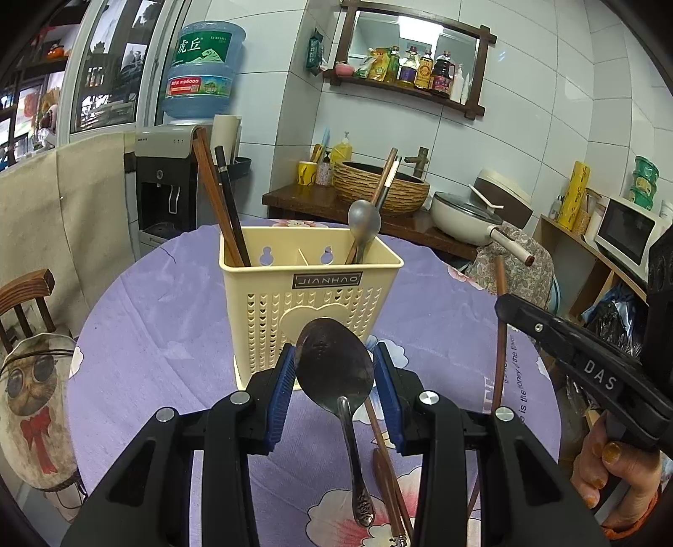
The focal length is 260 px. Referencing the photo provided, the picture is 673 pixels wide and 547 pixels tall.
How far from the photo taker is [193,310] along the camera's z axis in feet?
1.05

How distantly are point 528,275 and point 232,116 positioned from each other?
1.16m

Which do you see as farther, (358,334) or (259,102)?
(259,102)

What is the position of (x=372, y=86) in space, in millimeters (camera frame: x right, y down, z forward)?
(175, -937, 959)

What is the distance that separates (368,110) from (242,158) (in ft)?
2.15

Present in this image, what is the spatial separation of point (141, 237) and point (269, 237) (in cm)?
95.8

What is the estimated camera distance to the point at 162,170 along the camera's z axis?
2.194 feet

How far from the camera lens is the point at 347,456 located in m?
0.20

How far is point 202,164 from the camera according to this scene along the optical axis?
0.16 metres

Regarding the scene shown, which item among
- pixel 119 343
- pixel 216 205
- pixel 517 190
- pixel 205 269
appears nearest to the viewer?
pixel 216 205

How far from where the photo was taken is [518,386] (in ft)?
0.98

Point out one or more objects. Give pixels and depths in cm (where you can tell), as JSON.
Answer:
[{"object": "cream plastic utensil holder", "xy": [308, 289], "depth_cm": 18.5}, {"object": "wooden chair", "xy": [25, 295]}, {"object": "metal spoon", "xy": [334, 365], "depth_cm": 11.2}, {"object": "purple flowered tablecloth", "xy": [167, 328], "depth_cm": 28.0}]

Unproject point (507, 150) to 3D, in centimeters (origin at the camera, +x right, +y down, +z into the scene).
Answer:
(85.8, -66.7, 95.2)

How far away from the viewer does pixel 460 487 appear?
0.136 ft

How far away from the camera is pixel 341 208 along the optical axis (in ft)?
2.85

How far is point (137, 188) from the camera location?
2.376 feet

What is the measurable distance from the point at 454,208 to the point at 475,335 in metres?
0.54

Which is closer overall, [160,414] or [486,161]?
[160,414]
